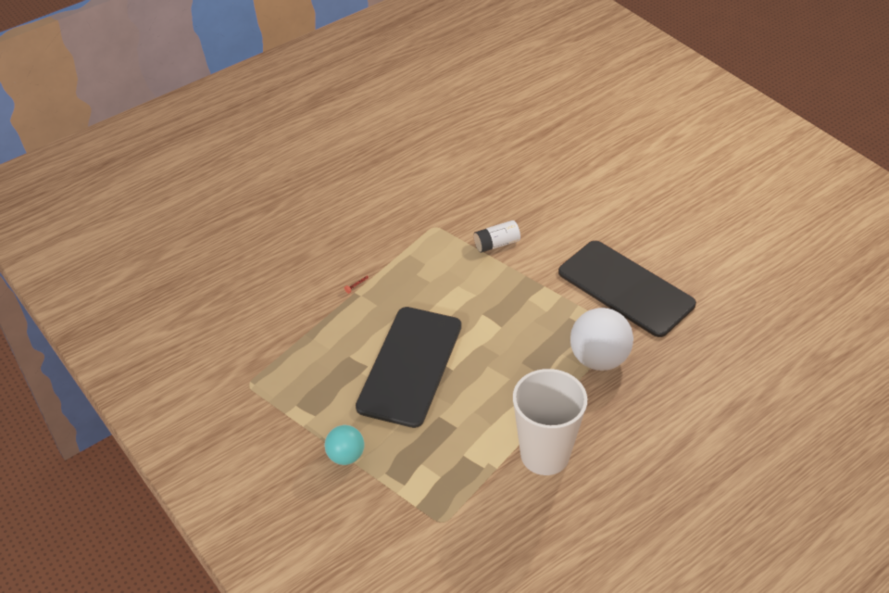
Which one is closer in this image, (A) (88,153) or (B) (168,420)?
(B) (168,420)

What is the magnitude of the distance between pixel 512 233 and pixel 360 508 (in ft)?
1.304

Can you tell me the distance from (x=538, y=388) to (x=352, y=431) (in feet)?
0.623

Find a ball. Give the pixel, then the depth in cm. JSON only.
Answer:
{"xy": [601, 339], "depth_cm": 115.2}

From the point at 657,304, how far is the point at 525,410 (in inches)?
9.59

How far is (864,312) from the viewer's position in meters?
1.249

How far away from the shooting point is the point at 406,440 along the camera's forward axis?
3.741 ft

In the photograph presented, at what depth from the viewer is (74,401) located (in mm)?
1793

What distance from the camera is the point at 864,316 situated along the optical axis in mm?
1245

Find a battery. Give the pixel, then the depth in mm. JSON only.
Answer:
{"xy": [496, 236], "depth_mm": 1310}

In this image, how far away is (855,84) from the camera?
8.282 ft

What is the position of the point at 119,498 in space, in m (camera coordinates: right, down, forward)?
(-0.530, 0.330, 1.808)

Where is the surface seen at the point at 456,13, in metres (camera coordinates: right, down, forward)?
(0.017, -0.427, 1.672)

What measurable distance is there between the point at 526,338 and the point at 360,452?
0.241 meters

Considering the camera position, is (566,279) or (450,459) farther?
(566,279)

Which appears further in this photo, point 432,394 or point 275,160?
point 275,160

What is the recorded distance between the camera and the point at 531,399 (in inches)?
43.23

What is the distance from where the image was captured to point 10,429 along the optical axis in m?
1.907

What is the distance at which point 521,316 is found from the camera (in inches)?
49.35
